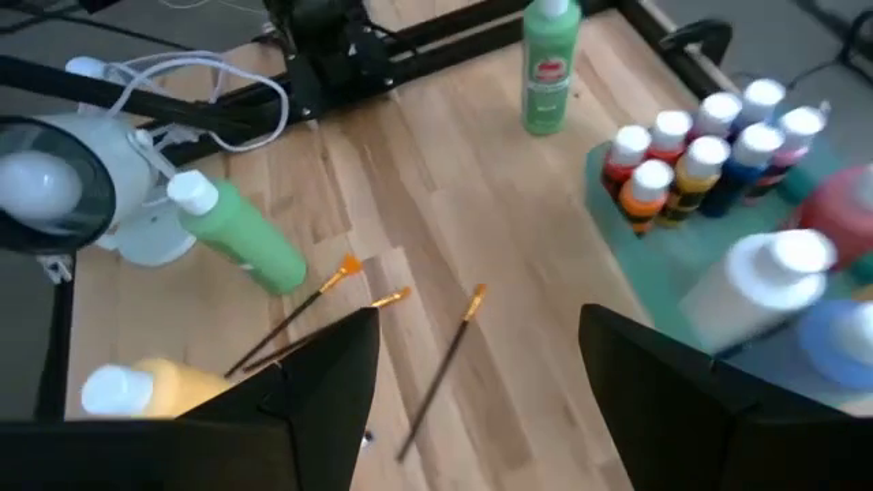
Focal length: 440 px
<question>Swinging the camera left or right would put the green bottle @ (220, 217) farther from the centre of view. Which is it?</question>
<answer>right</answer>
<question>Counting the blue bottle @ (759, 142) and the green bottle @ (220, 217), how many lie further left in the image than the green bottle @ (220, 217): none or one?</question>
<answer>none</answer>
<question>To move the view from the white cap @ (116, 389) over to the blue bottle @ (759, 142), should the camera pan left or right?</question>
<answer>right</answer>
